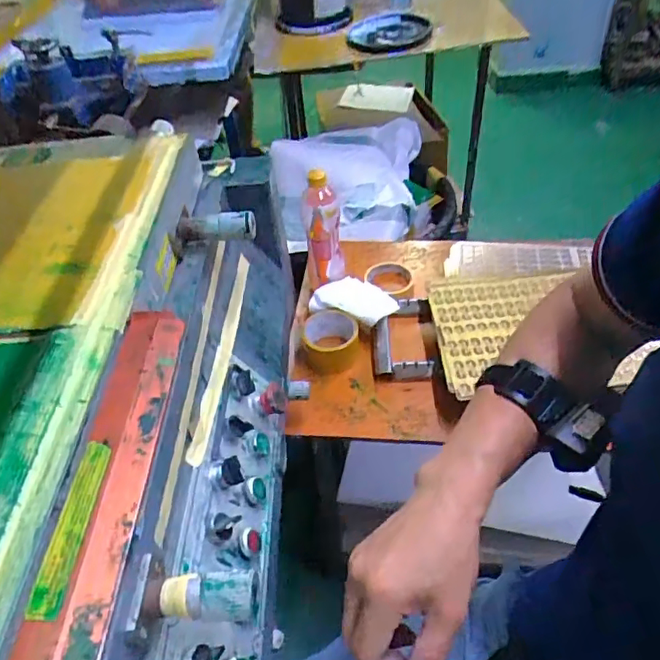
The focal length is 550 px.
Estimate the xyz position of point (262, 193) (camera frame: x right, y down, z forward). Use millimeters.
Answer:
(-98, -199, 797)

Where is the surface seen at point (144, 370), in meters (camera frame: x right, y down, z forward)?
(-0.159, 0.035, 0.468)

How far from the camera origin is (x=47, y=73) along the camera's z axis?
49.62 inches

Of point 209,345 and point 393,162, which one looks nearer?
point 209,345

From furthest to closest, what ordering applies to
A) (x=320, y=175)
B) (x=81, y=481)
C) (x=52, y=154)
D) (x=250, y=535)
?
1. (x=320, y=175)
2. (x=52, y=154)
3. (x=250, y=535)
4. (x=81, y=481)

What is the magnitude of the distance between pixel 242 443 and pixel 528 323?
0.338m

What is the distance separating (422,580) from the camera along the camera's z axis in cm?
35.4

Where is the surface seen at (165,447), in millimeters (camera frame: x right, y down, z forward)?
(-149, 107, 496)

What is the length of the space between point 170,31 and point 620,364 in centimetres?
146.9

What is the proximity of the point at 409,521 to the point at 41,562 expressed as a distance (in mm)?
245

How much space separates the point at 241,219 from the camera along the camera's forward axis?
656mm

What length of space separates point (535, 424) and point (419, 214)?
0.937 m

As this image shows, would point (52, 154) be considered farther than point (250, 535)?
Yes

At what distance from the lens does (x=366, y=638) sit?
351 mm

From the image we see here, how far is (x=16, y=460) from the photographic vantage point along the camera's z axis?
1.311ft

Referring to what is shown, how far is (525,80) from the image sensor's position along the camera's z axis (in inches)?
92.51

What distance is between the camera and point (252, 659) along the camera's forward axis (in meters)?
0.508

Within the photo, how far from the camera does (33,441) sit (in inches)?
16.19

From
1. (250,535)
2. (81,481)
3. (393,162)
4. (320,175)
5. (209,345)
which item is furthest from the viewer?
(393,162)

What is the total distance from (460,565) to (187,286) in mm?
442

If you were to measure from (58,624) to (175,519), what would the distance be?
18.4cm

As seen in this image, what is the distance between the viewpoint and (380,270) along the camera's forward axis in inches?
39.95
